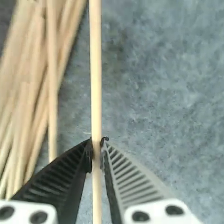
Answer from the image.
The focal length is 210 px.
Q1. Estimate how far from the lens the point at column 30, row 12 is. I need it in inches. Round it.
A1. about 5 inches

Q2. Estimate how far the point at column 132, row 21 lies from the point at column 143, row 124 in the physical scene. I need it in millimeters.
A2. about 67 millimeters

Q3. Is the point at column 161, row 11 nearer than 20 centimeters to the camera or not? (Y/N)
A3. Y

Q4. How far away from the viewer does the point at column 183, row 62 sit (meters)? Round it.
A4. about 0.13 meters

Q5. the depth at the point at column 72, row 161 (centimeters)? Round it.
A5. about 11 centimeters

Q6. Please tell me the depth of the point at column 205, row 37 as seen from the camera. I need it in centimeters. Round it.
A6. about 13 centimeters

